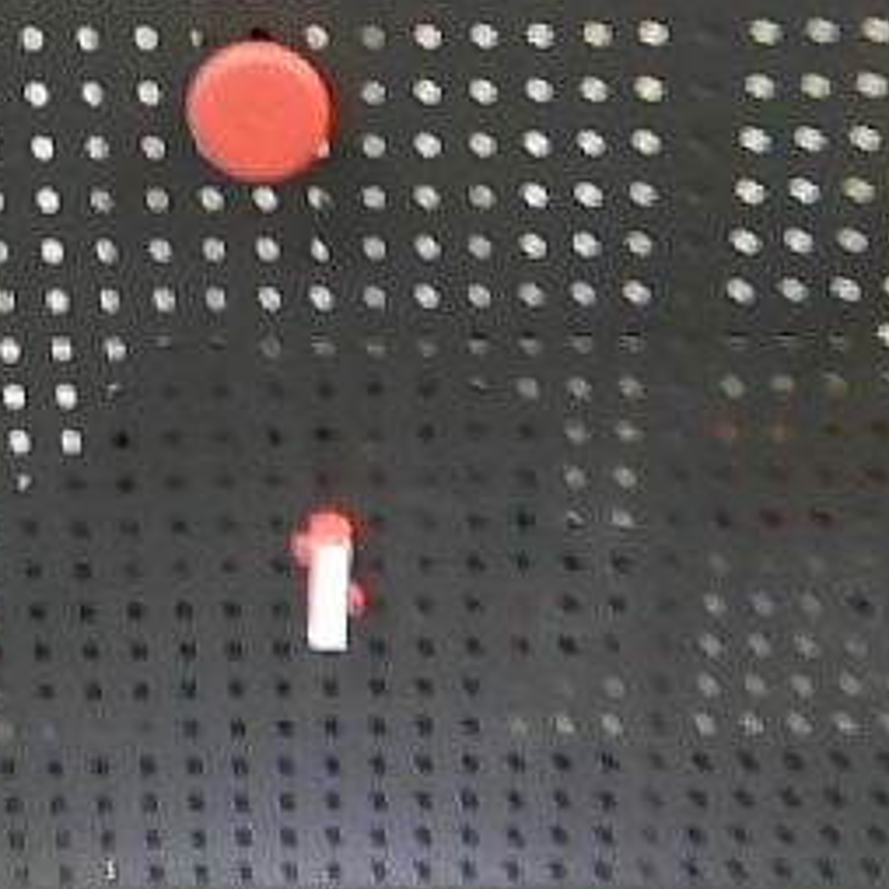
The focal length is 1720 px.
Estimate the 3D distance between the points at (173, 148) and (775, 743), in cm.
28.8
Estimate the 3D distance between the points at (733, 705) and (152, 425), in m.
0.219
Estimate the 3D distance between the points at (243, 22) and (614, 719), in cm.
26.6
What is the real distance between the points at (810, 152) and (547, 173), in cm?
7.7
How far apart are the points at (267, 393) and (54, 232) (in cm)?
8.2
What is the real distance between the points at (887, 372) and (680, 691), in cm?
13.0
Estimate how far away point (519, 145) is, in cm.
50.1
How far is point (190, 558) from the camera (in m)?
0.561
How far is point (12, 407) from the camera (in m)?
0.534
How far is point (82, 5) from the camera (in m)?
0.480
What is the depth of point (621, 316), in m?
0.525
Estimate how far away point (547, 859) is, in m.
0.619
